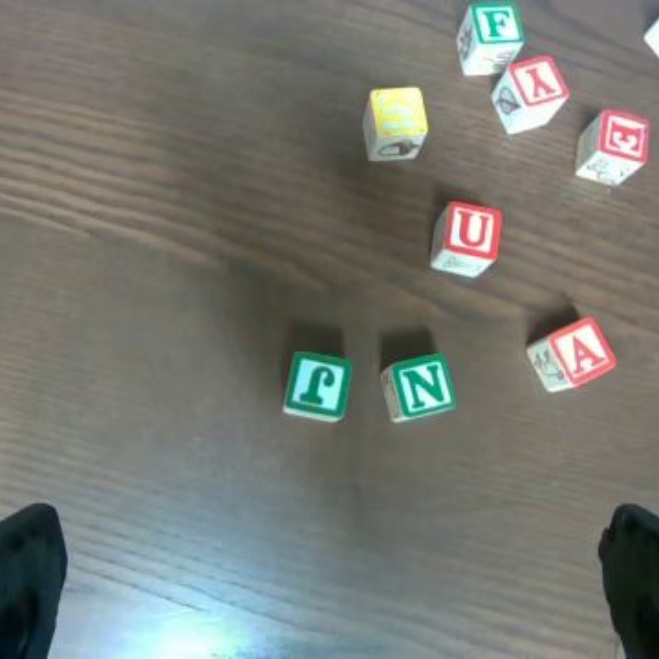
> How should I move — left/right, up/down — so the gripper aims at the yellow-topped cube (cm)? Reply in plain English.
Depth aside, aligning with the yellow-topped cube needs a move of 3.9 cm right and 2.9 cm up.
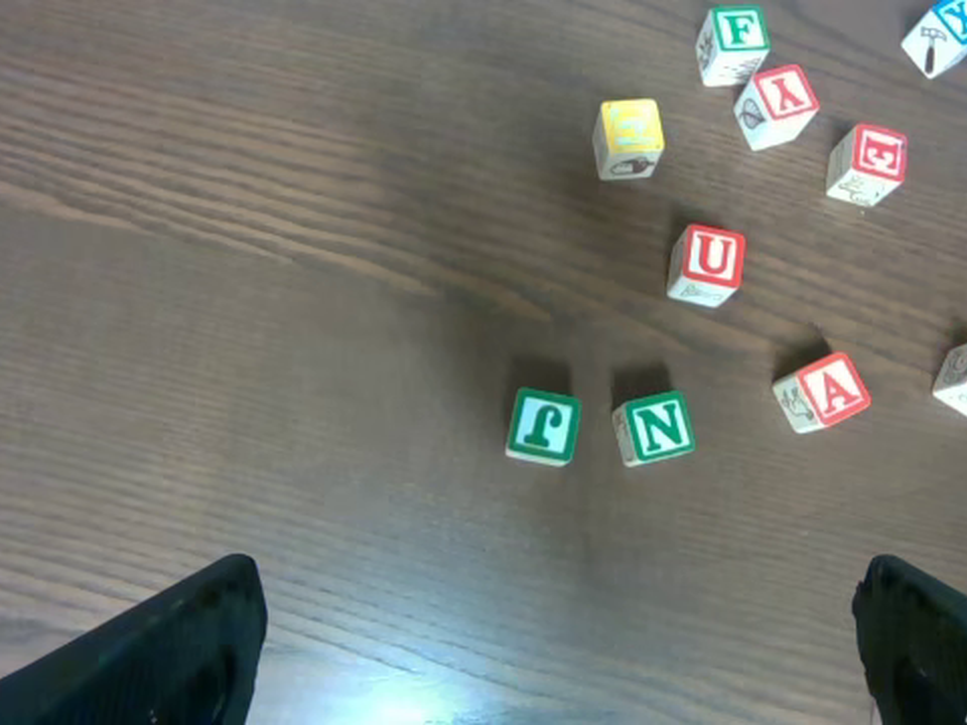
> How should I move — left/right, up/down — so the gripper aims at the yellow-topped cube (cm)? Reply in plain English.
Depth aside, aligning with the yellow-topped cube needs a move of 3.9 cm right and 2.6 cm up.
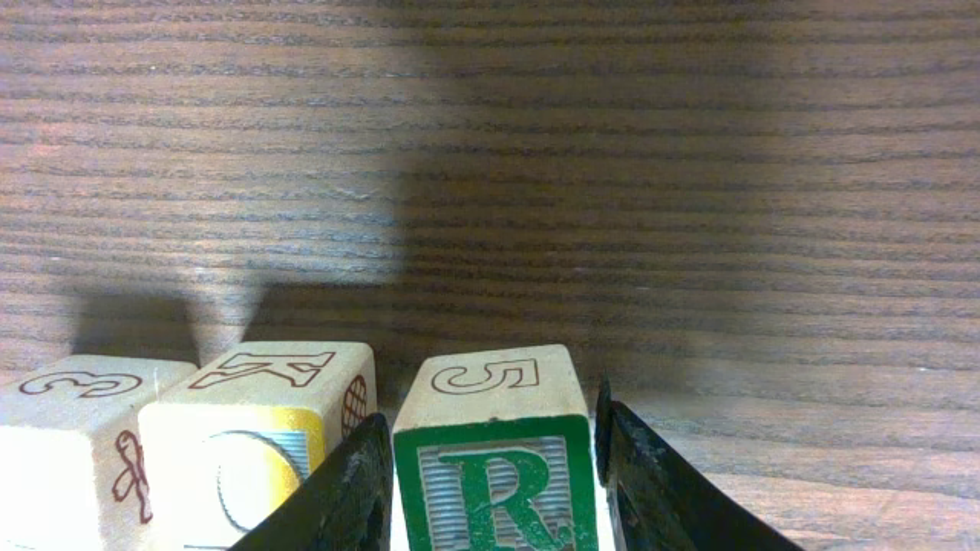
> How should I move — left/right, up/down — so the gripper aims at the yellow-faced cube located at [242, 429] (cm)? Reply in plain English.
Depth aside, aligning with the yellow-faced cube located at [242, 429] needs a move of 3.7 cm left and 1.8 cm up.
